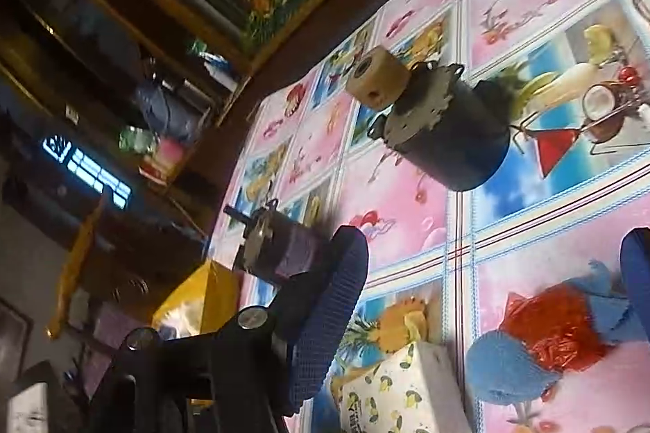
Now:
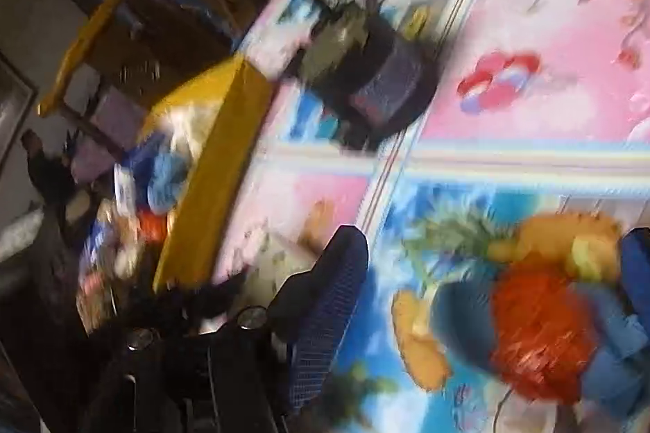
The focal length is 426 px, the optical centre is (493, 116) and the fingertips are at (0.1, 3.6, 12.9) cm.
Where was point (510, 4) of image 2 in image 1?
[361, 179]
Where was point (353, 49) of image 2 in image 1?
[265, 243]
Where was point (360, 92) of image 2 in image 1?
[279, 267]
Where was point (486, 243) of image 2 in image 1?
[366, 333]
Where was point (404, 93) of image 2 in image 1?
[307, 260]
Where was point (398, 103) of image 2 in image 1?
[305, 267]
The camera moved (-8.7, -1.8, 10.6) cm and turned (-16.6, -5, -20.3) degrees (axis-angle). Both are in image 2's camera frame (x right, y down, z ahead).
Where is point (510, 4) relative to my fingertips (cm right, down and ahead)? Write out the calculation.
Same point in image 1: (361, 179)
Lens distortion: too large to triangulate
Depth by eye ≈ 25.0 cm
Right of the camera ≈ 1.0 cm
Down from the camera ≈ -6.8 cm
From the fingertips = (right, down, depth) - fingertips = (1.0, -6.8, 25.0) - (0.1, 3.6, 12.9) = (0.9, -10.4, 12.1) cm
Between the fingers? no
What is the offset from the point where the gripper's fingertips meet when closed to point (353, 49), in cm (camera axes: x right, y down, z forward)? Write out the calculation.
Same point in image 1: (265, 243)
Lens distortion: too large to triangulate
Depth by eye ≈ 19.2 cm
Right of the camera ≈ -6.6 cm
Down from the camera ≈ -3.2 cm
From the fingertips = (right, down, depth) - fingertips = (-6.6, -3.2, 19.2) - (0.1, 3.6, 12.9) = (-6.7, -6.8, 6.3) cm
Between the fingers? no
